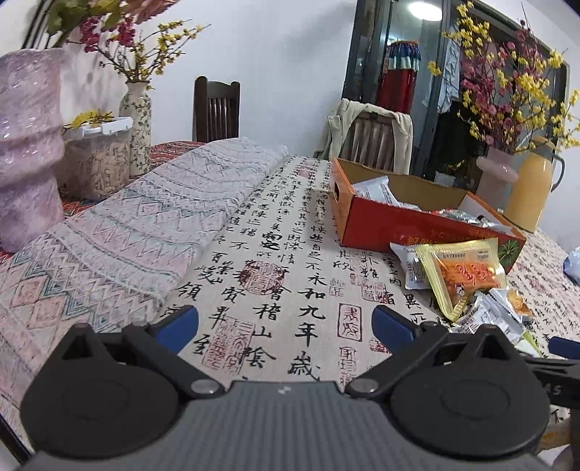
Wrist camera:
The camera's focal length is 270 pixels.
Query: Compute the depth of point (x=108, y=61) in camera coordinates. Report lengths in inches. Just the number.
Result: 15.3
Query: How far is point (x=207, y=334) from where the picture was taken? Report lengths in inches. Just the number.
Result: 7.7
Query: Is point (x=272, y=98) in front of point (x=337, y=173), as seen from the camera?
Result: no
